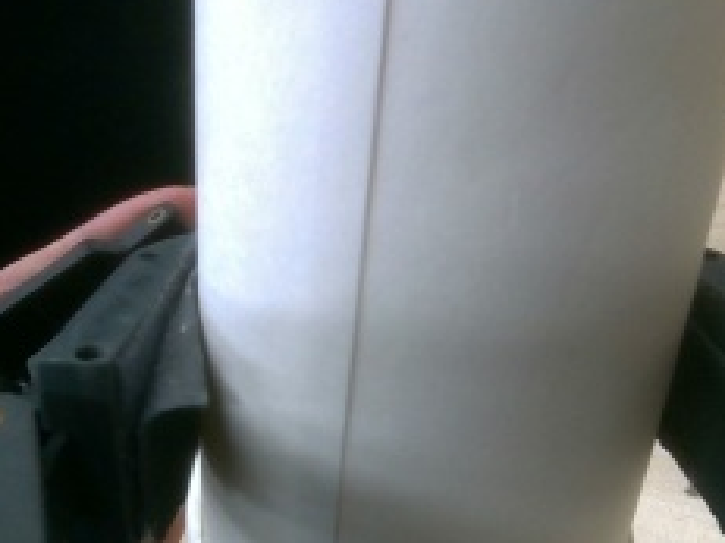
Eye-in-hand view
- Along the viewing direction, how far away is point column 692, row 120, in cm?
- 5.7 centimetres
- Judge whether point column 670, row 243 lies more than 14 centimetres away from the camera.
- No
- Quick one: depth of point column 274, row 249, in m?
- 0.063 metres
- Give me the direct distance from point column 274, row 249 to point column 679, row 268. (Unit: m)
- 0.039 metres
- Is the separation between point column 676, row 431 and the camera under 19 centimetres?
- Yes
